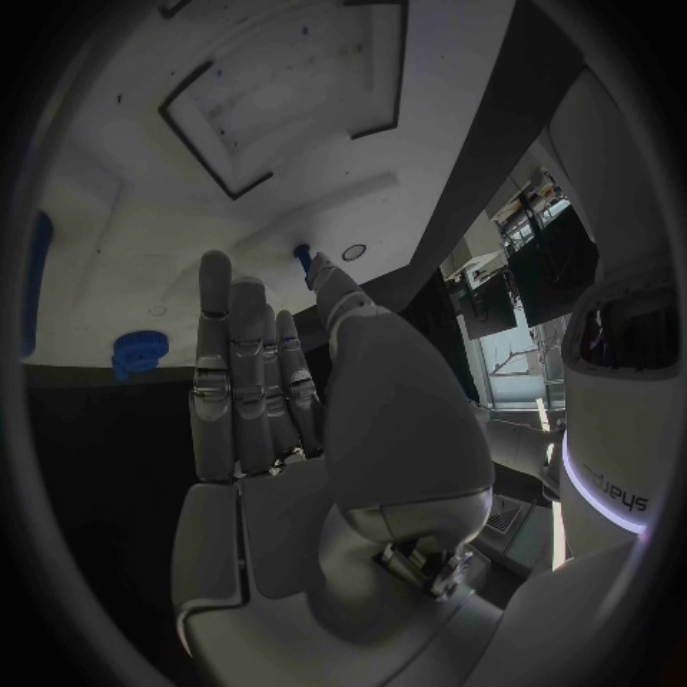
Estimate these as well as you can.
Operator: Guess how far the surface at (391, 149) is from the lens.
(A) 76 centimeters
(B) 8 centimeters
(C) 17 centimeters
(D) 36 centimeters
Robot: B
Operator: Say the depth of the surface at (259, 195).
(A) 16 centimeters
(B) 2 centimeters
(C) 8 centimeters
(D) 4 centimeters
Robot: C
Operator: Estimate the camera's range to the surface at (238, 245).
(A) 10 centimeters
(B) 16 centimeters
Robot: A
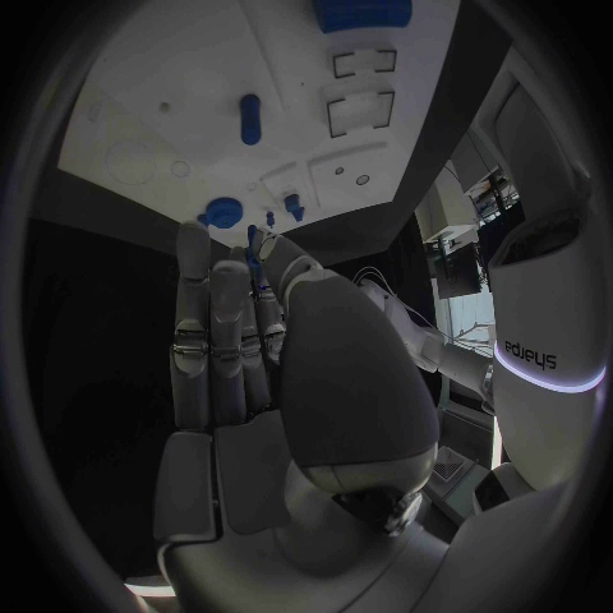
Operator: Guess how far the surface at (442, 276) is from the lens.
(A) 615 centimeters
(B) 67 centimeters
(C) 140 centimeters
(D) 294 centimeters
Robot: C
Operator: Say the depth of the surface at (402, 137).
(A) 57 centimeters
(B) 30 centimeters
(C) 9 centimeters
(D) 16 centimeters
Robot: D
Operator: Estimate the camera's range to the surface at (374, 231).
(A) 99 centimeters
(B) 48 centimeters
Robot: B
